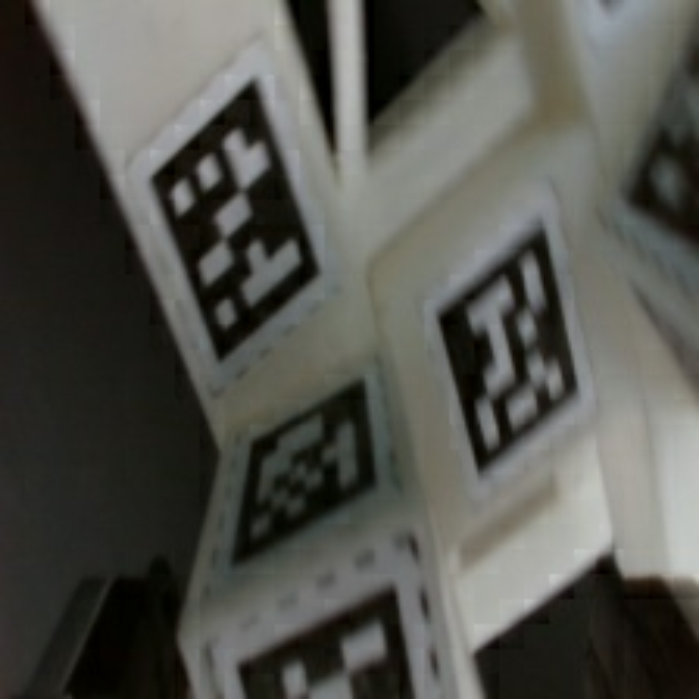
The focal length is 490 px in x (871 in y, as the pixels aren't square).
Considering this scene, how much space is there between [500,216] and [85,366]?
16.6 centimetres

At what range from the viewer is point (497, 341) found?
0.087m

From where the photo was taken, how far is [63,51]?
73 mm

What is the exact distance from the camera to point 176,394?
7.60 inches

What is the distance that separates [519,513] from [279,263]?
132mm

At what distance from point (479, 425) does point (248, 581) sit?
0.047 metres

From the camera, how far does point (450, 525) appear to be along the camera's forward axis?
3.69 inches

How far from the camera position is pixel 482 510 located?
9.3cm

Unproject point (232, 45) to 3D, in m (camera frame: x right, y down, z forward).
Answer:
(-0.018, -0.025, 0.074)

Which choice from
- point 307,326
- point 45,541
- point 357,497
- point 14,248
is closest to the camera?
point 357,497

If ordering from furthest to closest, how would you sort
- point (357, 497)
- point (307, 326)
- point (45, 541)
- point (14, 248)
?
point (45, 541) → point (14, 248) → point (307, 326) → point (357, 497)

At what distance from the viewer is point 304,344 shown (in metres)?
0.085

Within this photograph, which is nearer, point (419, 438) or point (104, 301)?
point (419, 438)

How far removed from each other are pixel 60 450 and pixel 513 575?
17.7cm

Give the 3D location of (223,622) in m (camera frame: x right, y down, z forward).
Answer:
(-0.016, 0.019, 0.059)

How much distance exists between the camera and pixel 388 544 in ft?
0.186

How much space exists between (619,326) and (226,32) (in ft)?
0.234

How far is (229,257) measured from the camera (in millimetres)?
81

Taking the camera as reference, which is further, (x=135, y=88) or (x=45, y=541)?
(x=45, y=541)

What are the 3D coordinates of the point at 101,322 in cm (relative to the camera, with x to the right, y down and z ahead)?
(-9.5, -0.4, 18.5)

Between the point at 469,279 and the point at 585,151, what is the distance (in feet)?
0.071

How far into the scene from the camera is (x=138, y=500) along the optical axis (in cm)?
20.2

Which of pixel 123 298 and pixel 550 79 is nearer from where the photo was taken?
pixel 550 79
